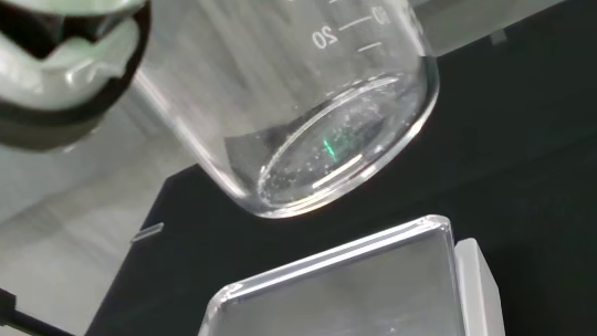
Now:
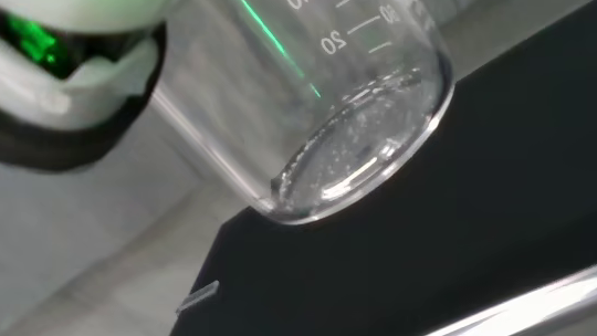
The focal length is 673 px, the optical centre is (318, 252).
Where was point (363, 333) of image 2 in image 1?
[257, 267]
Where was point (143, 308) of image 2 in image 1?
[88, 237]
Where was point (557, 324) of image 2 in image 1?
[330, 266]
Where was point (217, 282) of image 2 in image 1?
[162, 223]
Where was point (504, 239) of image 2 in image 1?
[345, 219]
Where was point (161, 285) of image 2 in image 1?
[106, 220]
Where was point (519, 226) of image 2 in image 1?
[355, 212]
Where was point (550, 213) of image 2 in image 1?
[372, 207]
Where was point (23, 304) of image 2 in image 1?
out of view
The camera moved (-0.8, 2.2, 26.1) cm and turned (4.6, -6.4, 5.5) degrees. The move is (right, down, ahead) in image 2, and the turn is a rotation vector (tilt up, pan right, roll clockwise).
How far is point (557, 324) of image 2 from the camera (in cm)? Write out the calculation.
Same point in image 1: (330, 266)
Lens distortion: small
Corrected for the turn = (330, 266) rotated by (-4.6, 6.4, -5.5) degrees = (410, 316)
Disparity in x = 410 - 557 = -147 px
Pixels from centre = 410 - 318 = 92 px
Depth = (focal length * move right - pixels from centre * move ahead) / disparity = (673 * (-0.8) - 92 * 26.1) / (-147) = (-538.4 - 2401.2) / (-147) = -2939.6 / (-147) = 20.0 cm
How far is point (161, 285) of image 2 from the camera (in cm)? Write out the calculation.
Same point in image 1: (106, 220)
Lens distortion: small
Corrected for the turn = (106, 220) rotated by (-4.6, 6.4, -5.5) degrees = (187, 291)
Disparity in x = 187 - 161 = 26 px
Pixels from centre = 187 - 318 = -131 px
Depth = (focal length * move right - pixels from centre * move ahead) / disparity = (673 * (-0.8) - (-131) * 26.1) / 26 = (-538.4 - (-3419.1)) / 26 = 2880.7 / 26 = 110.8 cm
